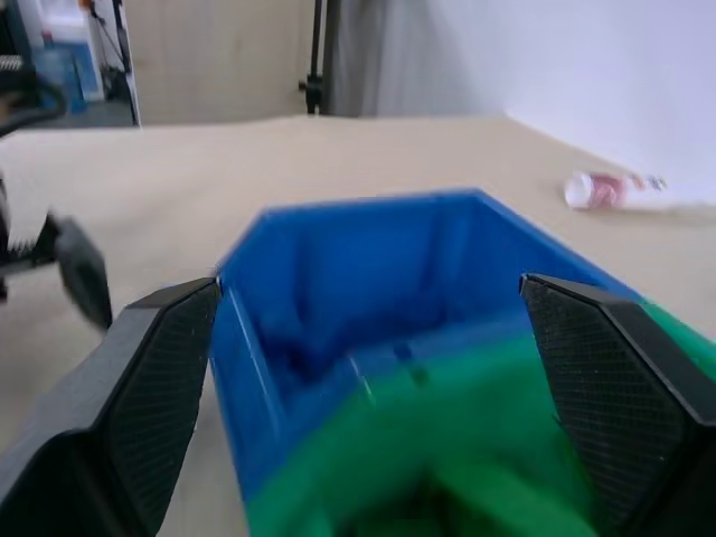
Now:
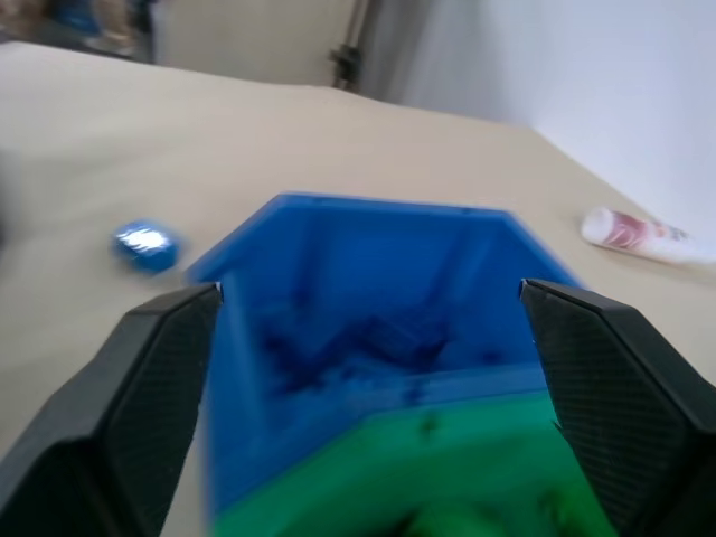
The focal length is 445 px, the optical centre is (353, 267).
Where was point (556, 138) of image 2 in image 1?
[527, 118]
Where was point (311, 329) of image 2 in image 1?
[316, 331]
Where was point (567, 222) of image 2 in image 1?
[549, 193]
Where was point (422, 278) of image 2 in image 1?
[410, 265]
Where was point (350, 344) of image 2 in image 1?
[354, 337]
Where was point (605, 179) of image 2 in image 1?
[582, 147]
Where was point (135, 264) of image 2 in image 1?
hidden
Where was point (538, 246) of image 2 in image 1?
[510, 215]
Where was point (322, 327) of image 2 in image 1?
[326, 327]
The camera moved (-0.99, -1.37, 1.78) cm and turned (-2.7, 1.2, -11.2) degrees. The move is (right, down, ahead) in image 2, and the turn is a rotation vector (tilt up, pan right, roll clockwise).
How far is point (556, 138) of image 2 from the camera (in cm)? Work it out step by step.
Match in image 1: (527, 118)
Lens distortion: small
With the camera's turn undone = (527, 118) rotated by (2.7, -1.2, 11.2) degrees = (547, 132)
Parallax in x = 547 - 556 = -9 px, too small to triangulate
Depth ≈ 78.4 cm
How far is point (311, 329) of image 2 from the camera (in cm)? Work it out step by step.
Match in image 1: (316, 331)
Lens distortion: small
With the camera's turn undone = (316, 331) rotated by (2.7, -1.2, 11.2) degrees = (297, 301)
Parallax in y = 301 - 329 = -28 px
Pixels from centre = 301 - 267 = 34 px
Depth = (focal length * move down - pixels from centre * move ahead) / parallax = (445 * (-1.37) - 34 * 1.78) / (-28) = (-609.65 - 60.52) / (-28) = -670.17 / (-28) = 23.9 cm
